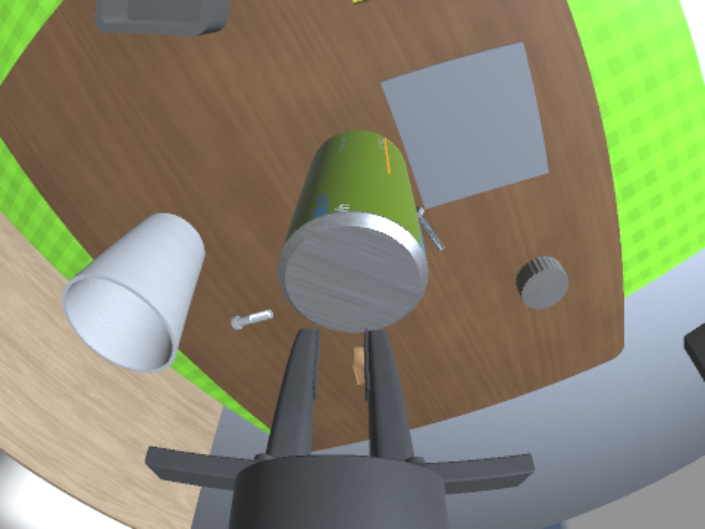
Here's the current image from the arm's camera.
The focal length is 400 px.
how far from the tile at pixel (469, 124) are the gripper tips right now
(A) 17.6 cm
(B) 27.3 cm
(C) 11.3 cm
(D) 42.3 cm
A
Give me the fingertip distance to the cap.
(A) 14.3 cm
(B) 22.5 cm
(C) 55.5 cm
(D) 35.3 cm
B
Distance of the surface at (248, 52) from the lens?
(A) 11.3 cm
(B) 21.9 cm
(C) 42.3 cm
B
